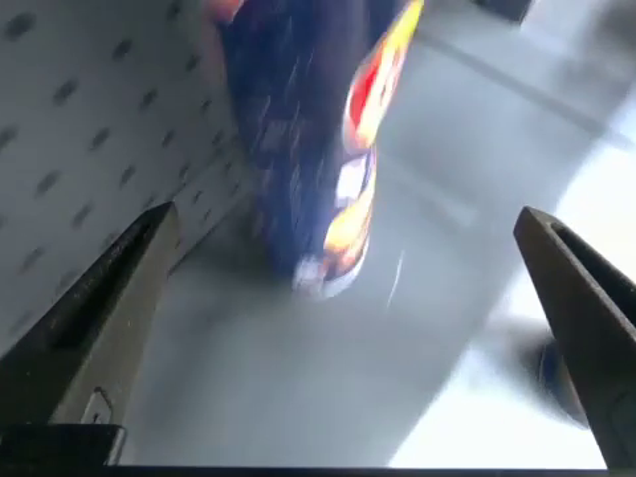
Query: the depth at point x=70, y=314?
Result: 8.5cm
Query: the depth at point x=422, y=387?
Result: 23.4cm
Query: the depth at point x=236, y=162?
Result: 26.0cm
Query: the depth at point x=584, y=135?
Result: 31.4cm
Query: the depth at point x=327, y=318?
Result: 24.8cm
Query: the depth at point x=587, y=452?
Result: 22.3cm
